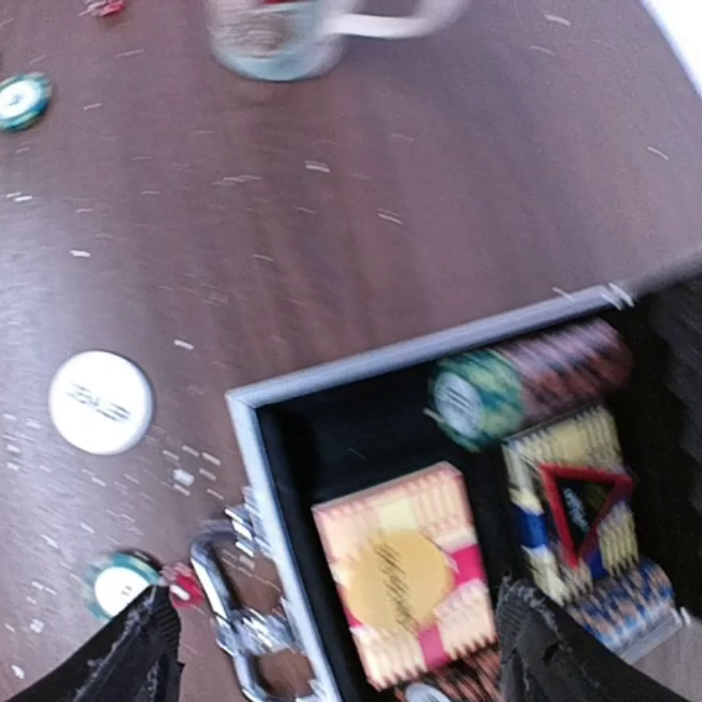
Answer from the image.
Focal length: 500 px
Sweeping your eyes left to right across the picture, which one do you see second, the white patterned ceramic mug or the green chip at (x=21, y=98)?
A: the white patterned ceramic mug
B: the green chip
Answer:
A: the white patterned ceramic mug
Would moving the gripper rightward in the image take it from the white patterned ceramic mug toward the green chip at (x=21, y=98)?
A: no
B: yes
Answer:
A: no
